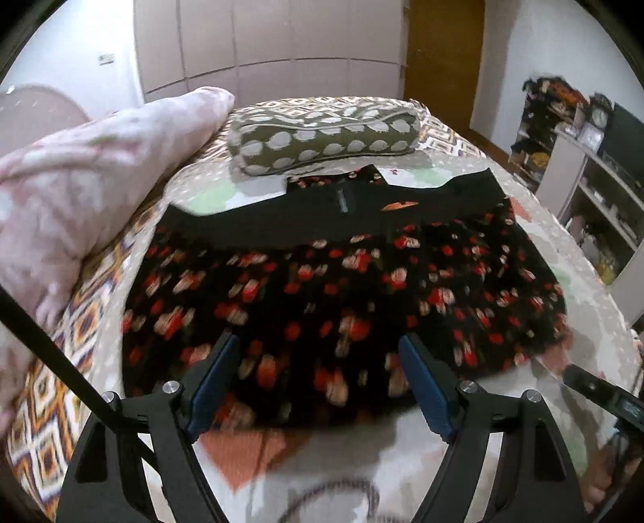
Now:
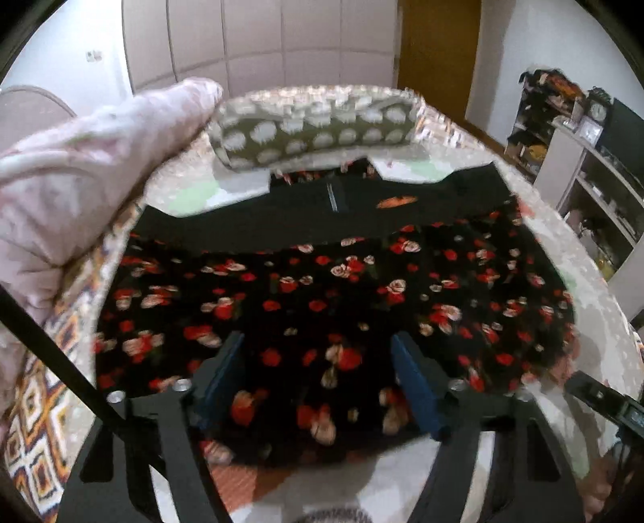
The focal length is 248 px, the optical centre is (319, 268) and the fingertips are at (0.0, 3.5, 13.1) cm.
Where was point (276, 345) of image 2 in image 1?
[296, 320]
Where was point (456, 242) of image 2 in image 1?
[453, 239]
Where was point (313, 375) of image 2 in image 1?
[329, 345]
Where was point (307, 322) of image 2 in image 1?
[322, 302]
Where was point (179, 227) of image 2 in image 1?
[201, 224]
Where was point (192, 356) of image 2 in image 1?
[221, 333]
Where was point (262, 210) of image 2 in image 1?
[279, 210]
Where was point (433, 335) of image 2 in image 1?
[430, 315]
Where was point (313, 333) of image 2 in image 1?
[328, 311]
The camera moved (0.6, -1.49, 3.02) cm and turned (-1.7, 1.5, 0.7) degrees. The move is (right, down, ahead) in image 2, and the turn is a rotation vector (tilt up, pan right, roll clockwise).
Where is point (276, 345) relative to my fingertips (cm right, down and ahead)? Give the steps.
Same point in image 1: (296, 320)
Lens distortion: small
With the camera's turn undone = (296, 320) rotated by (1.7, -1.5, -0.7) degrees = (290, 313)
Disparity in y = 313 - 345 = -32 px
Pixels from centre = 313 - 268 = 45 px
Depth = (focal length · move down - pixels from centre · move ahead) / disparity = (248 · (-1.49) - 45 · 3.02) / (-32) = (-369.52 - 135.9) / (-32) = -505.42 / (-32) = 15.8 cm
Right of the camera ≈ -2.8 cm
Down from the camera ≈ 5.1 cm
Offset = (right, down, depth) - fingertips = (-2.8, 5.1, 15.8) - (0.0, 3.5, 13.1) = (-2.8, 1.6, 2.7) cm
Between the fingers? no
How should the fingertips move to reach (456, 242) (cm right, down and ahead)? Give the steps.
Same point in image 1: (453, 239)
Lens distortion: significant, but it mostly cancels in the depth
With the camera's turn undone = (453, 239) rotated by (1.7, -1.5, -0.7) degrees = (445, 230)
Disparity in y = 230 - 242 = -12 px
Pixels from centre = 230 - 268 = -38 px
Depth = (focal length · move down - pixels from centre · move ahead) / disparity = (248 · (-1.49) - (-38) · 3.02) / (-12) = (-369.52 - (-114.76)) / (-12) = -254.76 / (-12) = 21.2 cm
Right of the camera ≈ 13.2 cm
Down from the camera ≈ -2.5 cm
Offset = (right, down, depth) - fingertips = (13.2, -2.5, 21.2) - (0.0, 3.5, 13.1) = (13.2, -6.0, 8.1) cm
Between the fingers? no
